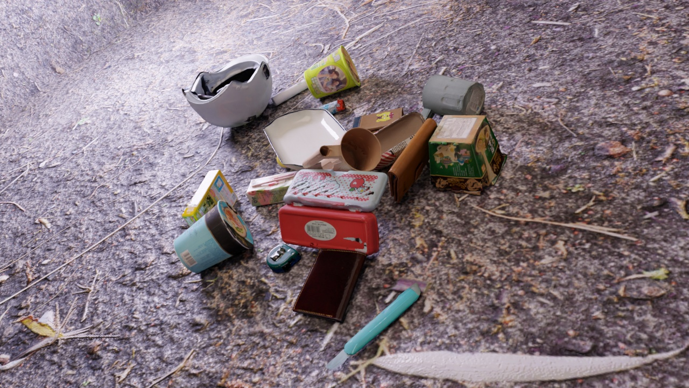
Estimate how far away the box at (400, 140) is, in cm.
99.0
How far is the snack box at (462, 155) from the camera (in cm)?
87.5
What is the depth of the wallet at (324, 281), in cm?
80.5
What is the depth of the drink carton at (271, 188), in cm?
104.5
